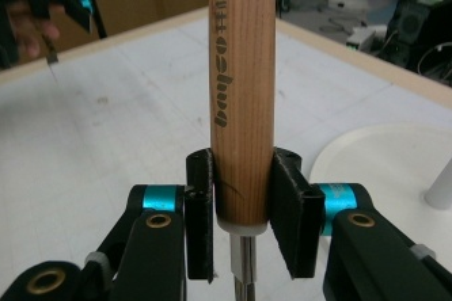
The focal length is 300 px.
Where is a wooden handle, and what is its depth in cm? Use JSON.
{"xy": [240, 19], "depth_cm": 7.8}
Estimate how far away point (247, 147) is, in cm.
8.4
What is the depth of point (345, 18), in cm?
212.2
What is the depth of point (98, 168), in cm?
32.2
